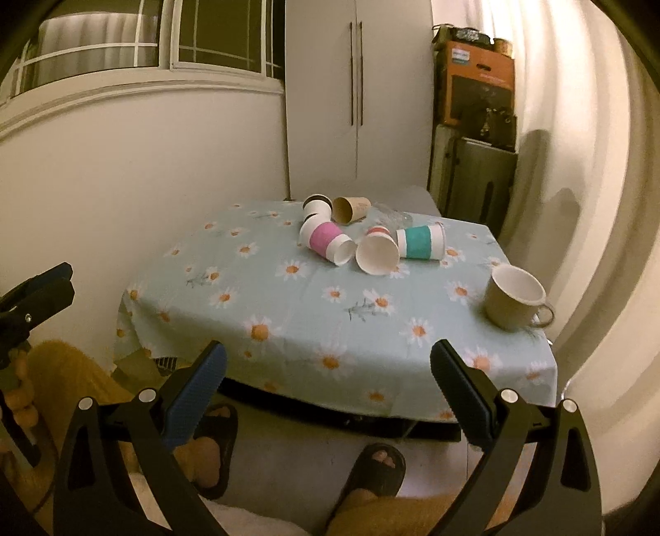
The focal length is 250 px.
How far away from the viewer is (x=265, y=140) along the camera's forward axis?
1431mm

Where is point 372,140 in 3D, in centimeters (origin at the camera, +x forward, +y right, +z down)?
(150.7, 30.6, -89.7)

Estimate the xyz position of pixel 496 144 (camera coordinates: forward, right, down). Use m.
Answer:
(0.917, 0.842, -0.640)

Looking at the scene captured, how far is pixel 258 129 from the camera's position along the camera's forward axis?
130.5 cm

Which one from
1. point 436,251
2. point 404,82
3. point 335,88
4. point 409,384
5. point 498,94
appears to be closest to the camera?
point 409,384

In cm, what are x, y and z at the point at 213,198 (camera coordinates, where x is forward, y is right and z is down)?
(108.1, -53.5, -35.8)

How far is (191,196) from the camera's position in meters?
0.926

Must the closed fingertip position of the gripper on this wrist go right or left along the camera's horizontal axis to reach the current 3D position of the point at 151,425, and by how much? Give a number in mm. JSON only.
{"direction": "left", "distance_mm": 51}

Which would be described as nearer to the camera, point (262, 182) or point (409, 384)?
point (409, 384)

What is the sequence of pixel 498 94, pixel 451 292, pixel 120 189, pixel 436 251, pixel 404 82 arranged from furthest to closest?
1. pixel 404 82
2. pixel 498 94
3. pixel 120 189
4. pixel 436 251
5. pixel 451 292

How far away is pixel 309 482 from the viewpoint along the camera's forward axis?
453 millimetres

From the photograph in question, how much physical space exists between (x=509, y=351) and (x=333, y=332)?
0.843 feet

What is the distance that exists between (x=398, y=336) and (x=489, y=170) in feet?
3.668

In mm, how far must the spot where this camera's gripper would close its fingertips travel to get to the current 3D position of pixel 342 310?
237

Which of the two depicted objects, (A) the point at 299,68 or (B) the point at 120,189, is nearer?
(B) the point at 120,189

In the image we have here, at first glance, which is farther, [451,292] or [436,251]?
[436,251]

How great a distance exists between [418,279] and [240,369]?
1.132 feet

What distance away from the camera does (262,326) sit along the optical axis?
33.9 centimetres

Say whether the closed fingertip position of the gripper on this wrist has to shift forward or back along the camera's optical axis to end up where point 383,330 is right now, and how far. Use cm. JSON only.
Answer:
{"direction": "forward", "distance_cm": 20.2}

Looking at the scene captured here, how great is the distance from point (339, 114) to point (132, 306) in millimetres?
1623

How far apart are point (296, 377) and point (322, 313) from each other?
10.5cm

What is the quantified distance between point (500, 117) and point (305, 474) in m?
1.608

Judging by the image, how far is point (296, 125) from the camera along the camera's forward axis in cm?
156.5

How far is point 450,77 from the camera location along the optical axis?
0.921 metres

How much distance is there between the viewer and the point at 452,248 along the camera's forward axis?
20.20 inches

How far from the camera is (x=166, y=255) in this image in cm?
51.3

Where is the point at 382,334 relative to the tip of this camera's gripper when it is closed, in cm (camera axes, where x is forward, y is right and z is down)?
(19.6, 7.4, 4.3)
